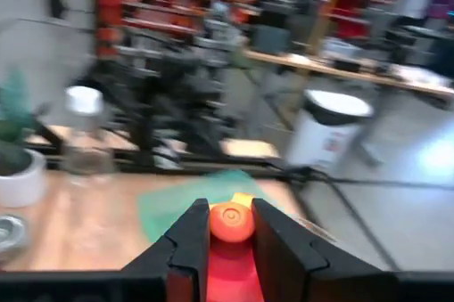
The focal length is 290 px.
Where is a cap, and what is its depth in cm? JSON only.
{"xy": [85, 102], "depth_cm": 34.6}
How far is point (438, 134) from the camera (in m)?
3.50
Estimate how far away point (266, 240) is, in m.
0.08
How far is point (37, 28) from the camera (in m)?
3.75
